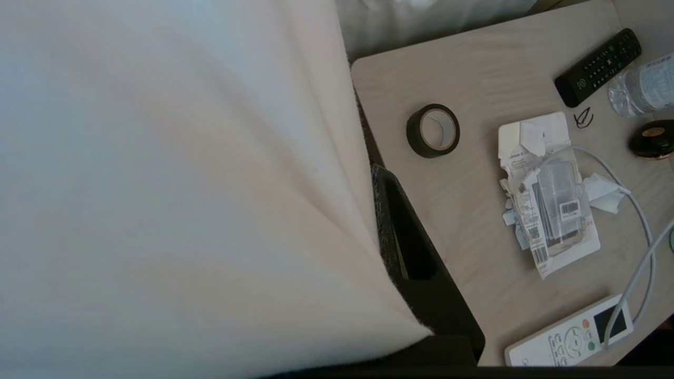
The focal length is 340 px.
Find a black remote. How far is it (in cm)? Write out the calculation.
Position in the image: (597, 66)
Edges: (588, 53), (608, 81)
Apparent span = √((608 - 588)² + (81 - 53)²) = 34 px
Physical span ≈ 5.2 cm
Depth = focal length · physical span / apparent span = 340 · 5.2 / 34 = 52.0 cm
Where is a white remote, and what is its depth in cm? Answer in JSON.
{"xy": [572, 335], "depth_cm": 41.4}
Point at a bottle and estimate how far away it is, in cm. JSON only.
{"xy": [642, 87], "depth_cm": 47.0}
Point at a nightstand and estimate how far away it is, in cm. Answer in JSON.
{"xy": [474, 63], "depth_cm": 42.6}
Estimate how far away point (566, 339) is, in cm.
41.0
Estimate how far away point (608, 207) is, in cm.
46.7
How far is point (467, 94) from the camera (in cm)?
41.6
